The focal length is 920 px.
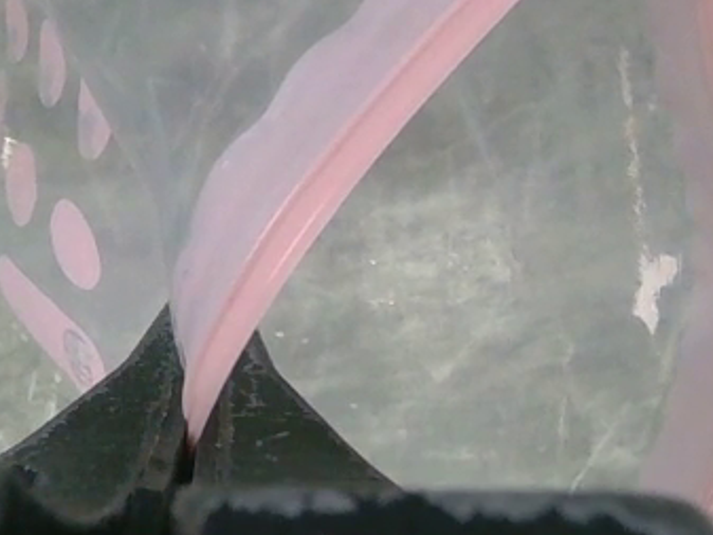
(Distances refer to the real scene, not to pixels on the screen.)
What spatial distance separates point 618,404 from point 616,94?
5.02 inches

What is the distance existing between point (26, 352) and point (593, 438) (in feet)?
0.834

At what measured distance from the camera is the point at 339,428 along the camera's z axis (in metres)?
0.410

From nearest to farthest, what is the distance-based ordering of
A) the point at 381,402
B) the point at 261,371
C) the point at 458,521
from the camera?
the point at 458,521, the point at 261,371, the point at 381,402

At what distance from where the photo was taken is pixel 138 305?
0.402 meters

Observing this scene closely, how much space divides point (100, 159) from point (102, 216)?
0.026 meters

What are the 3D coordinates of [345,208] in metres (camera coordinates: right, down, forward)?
(-0.005, -0.024, 0.373)

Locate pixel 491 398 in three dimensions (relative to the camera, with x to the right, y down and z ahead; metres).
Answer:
(0.055, 0.054, 0.395)

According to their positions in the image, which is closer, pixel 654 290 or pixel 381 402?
pixel 654 290

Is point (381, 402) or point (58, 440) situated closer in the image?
point (58, 440)

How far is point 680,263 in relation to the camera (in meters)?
0.365

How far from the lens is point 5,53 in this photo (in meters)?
0.368

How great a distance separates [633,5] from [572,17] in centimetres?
2.1

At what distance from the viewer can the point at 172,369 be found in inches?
4.19

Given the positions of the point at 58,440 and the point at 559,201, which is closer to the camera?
the point at 58,440

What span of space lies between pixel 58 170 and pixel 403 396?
17.8 cm

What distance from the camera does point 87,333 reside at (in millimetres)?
410

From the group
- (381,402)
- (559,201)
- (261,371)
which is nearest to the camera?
(261,371)

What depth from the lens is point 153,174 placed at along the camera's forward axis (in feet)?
1.244

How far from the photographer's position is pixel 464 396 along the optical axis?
39.7cm

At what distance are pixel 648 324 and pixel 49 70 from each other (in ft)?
0.865

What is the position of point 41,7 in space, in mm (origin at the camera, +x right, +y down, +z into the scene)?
(-130, -107, 359)

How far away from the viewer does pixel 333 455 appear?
0.277 feet
